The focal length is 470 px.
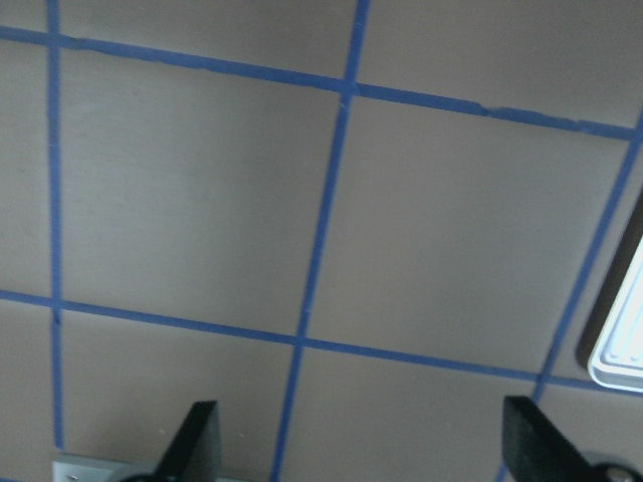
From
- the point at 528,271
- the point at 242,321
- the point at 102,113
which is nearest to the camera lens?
the point at 102,113

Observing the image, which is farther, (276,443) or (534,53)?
(276,443)

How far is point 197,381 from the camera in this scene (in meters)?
0.475

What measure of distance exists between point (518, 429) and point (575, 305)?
344 millimetres

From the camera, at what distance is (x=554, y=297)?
0.427m

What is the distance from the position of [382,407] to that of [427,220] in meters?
0.202

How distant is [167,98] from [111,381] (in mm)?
292

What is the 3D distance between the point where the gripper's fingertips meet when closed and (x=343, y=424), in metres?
0.351

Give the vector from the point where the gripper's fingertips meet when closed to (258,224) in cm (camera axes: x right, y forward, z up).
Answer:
(-6.9, 25.5, 7.2)

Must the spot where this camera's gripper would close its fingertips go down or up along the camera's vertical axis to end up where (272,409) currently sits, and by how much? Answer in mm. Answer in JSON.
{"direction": "down", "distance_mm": 116}

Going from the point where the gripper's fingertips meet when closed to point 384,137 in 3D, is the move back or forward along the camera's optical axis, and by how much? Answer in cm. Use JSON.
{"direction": "forward", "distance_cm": 22.5}

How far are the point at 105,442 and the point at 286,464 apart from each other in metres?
0.198

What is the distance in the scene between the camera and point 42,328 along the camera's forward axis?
1.516 feet

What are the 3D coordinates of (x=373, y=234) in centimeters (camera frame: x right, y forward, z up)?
(4.4, 41.4, 0.6)

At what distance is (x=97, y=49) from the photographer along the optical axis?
1.221 ft

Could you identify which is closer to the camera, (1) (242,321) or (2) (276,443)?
(1) (242,321)

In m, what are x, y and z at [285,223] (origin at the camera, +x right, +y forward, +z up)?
(-0.033, 0.414, 0.016)

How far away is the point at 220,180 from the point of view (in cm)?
40.3

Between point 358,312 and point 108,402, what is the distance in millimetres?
282

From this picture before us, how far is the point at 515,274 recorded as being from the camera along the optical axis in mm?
421

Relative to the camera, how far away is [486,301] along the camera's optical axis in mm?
431

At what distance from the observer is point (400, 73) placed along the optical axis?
1.208 feet

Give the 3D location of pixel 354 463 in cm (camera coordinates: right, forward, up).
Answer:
(3.3, 50.2, -23.9)

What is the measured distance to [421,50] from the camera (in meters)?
0.362

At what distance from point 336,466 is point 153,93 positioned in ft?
1.356

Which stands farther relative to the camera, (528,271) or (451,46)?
(528,271)

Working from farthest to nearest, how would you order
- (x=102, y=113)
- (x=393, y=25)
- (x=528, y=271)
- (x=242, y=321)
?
(x=242, y=321) > (x=528, y=271) > (x=102, y=113) > (x=393, y=25)
